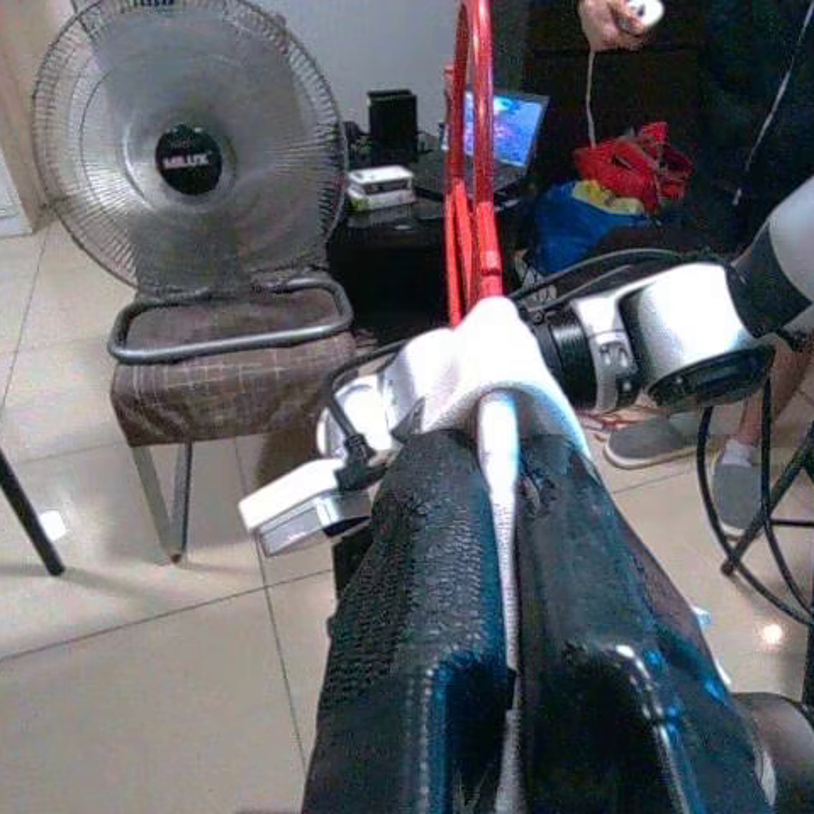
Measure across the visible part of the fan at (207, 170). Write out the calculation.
Physical size ≈ 44.6 cm
Endpoints: (47, 192), (344, 152)
Size in the image = √((344 - 47)² + (192 - 152)²) = 300 px
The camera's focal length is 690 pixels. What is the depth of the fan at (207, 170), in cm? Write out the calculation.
Distance = focal length × physical size / size in the image = 690 × 44.6 / 300 = 102.6 cm
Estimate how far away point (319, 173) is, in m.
1.105
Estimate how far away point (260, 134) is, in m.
1.032
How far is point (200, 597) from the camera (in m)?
1.271
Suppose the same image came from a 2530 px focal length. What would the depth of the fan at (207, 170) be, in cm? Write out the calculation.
Distance = focal length × physical size / size in the image = 2530 × 44.6 / 300 = 376.1 cm
